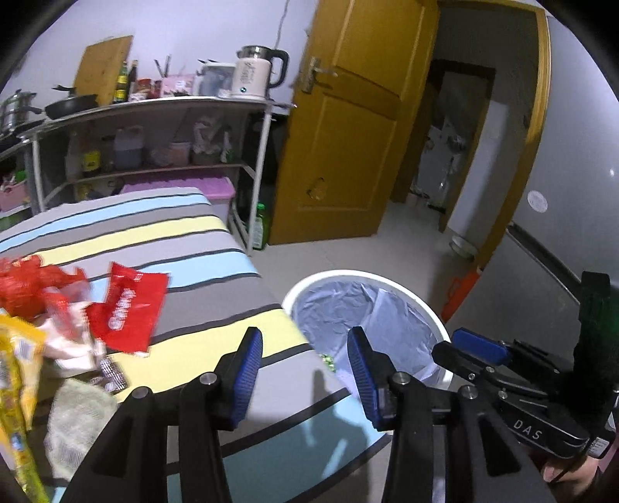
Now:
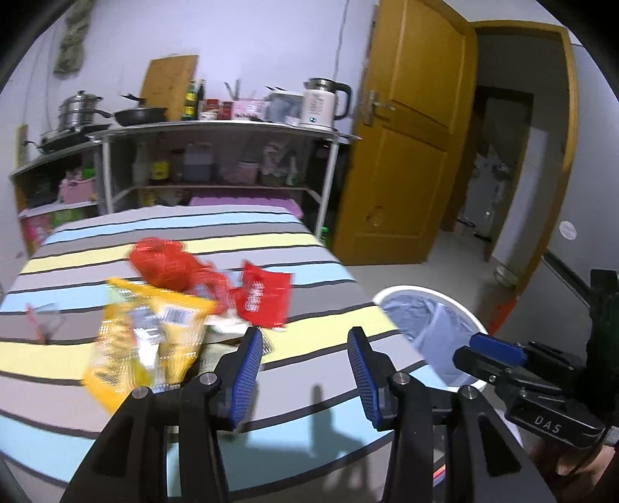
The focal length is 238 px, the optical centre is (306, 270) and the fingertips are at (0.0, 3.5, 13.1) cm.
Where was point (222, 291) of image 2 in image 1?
[62, 315]
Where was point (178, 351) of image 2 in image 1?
[25, 394]
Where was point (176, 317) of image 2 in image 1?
[25, 351]
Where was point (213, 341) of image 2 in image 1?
[67, 376]
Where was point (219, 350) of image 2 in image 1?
[70, 388]
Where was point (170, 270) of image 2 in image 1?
[16, 296]
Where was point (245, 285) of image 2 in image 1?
[110, 295]
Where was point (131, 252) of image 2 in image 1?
out of view
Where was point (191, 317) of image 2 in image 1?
[32, 351]
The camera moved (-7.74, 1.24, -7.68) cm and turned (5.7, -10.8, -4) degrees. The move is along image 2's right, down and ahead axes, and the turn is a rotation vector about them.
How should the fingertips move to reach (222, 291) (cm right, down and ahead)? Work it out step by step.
In image 1: (62, 315)
Lens distortion: too large to triangulate
Depth by eye ≈ 20.1 cm
Right of the camera ≈ -7.5 cm
Down from the camera ≈ 1.9 cm
Offset = (right, down, depth) − fingertips = (-7.5, 1.9, 20.1) − (0.0, 3.5, 13.1) = (-7.5, -1.6, 7.0) cm
Between the fingers? no
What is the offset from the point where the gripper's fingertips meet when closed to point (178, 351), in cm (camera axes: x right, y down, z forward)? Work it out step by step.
In image 1: (25, 394)
Lens distortion: too large to triangulate
Depth by eye ≈ 14.7 cm
Right of the camera ≈ -9.3 cm
Down from the camera ≈ 5.8 cm
Offset = (right, down, depth) − fingertips = (-9.3, 5.8, 14.7) − (0.0, 3.5, 13.1) = (-9.3, 2.3, 1.6) cm
Between the fingers? no
